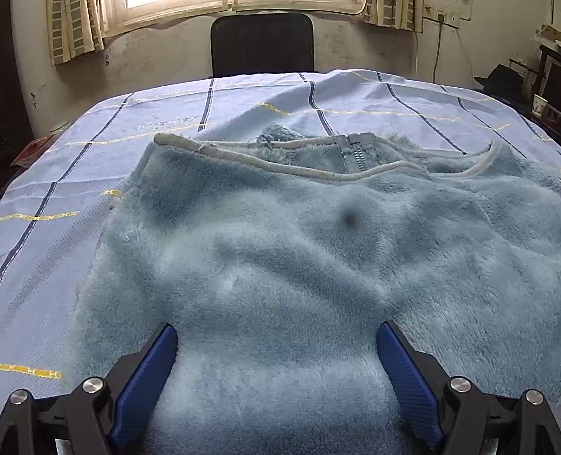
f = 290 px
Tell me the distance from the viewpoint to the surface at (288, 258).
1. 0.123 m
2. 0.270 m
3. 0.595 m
1.
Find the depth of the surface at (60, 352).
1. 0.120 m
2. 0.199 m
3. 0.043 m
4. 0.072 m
1.
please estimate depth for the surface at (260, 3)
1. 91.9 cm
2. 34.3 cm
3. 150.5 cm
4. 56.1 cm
1.
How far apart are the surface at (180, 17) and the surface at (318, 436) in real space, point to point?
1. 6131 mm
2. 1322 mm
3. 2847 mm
2.
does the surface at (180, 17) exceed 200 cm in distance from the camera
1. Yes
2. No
2.
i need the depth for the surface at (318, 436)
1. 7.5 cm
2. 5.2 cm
1.
